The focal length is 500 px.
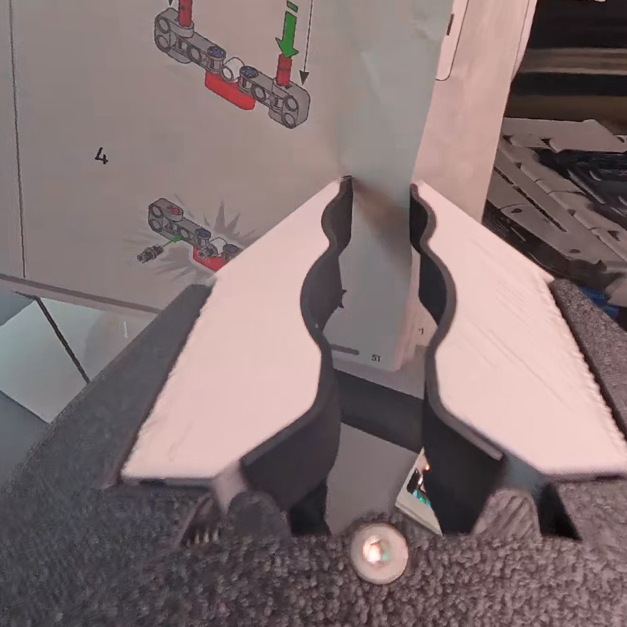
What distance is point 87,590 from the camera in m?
0.06

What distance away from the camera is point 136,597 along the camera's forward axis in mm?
57

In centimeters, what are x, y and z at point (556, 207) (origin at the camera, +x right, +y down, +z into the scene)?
(12.6, -5.6, 23.3)

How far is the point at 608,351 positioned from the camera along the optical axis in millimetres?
77

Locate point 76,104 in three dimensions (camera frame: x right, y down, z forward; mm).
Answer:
(-70, -65, 154)

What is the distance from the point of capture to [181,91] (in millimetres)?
139

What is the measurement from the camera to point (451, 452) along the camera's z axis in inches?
2.92

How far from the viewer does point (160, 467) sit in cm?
7.1

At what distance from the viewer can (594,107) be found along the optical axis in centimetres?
17.9

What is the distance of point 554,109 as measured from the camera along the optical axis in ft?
0.62

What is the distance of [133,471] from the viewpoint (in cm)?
7.2
